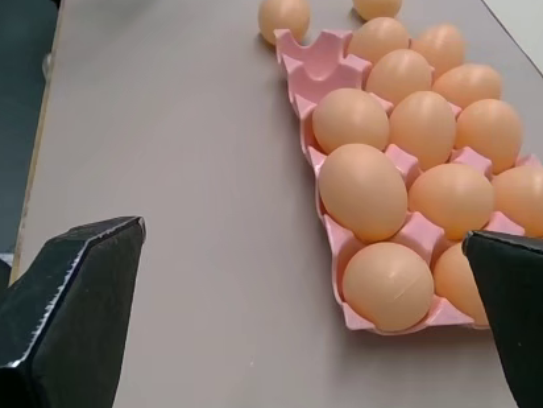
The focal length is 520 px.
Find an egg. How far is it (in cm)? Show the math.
Pixel: (388, 280)
Edge pixels: (357, 253), (422, 318)
Apparent size = sqrt((422 - 357)^2 + (318 - 253)^2) = 92 px
Real size: about 3.9 cm
Depth = focal length * real size / apparent size = 520 * 3.9 / 92 = 22.0 cm
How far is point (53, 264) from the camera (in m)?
0.070
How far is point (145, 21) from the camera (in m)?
0.394
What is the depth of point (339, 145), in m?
0.275
